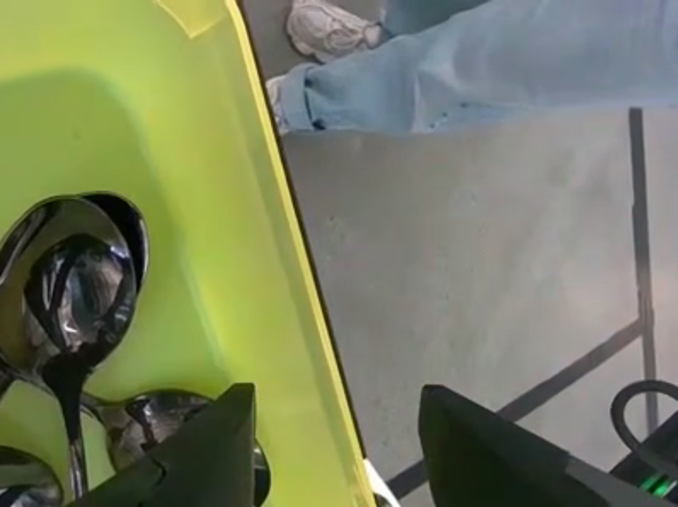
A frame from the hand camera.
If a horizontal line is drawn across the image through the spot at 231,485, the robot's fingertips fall above it.
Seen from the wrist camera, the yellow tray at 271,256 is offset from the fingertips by 1.5 centimetres to the left.
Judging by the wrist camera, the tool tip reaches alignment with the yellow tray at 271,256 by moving up.
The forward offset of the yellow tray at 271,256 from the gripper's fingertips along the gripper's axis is 3.5 centimetres.
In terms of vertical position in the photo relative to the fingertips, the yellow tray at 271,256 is further up.
